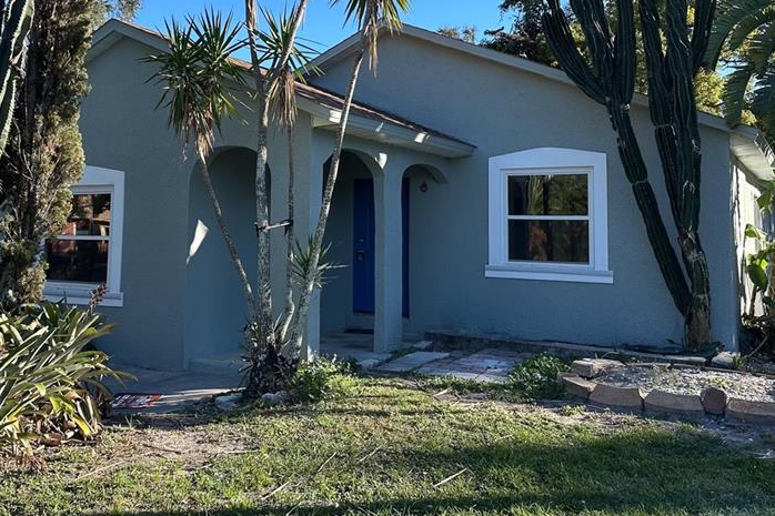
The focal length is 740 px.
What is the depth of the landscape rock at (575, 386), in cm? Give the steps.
Endpoints: (561, 380), (592, 391)
Actual size ≈ 34.0 cm
Apparent size = sqrt((592 - 561)^2 + (391 - 380)^2) = 33 px
Distance from the camera = focal length * actual size / apparent size = 740 * 34.0 / 33 = 762.4 cm
